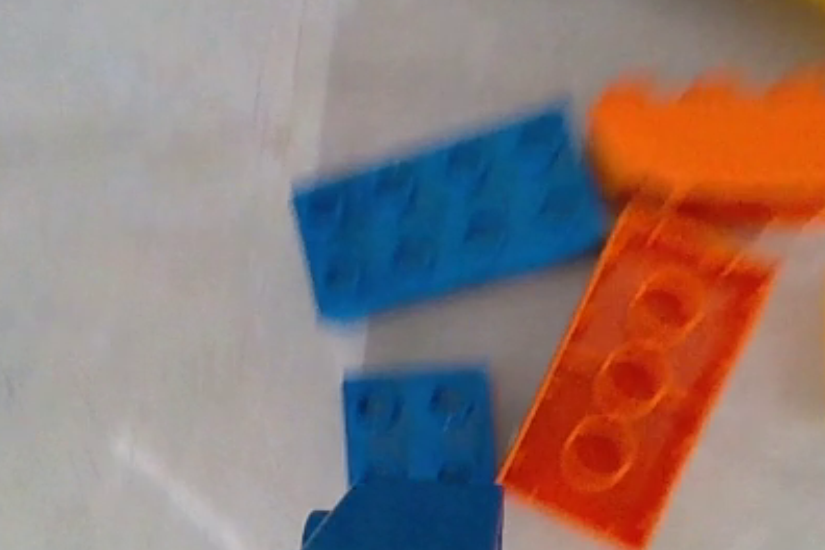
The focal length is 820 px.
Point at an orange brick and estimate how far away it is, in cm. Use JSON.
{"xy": [653, 340], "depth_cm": 16.3}
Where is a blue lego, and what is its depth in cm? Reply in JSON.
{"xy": [496, 203], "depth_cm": 17.5}
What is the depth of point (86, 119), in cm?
22.4
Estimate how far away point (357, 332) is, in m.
0.20
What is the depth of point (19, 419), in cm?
22.0
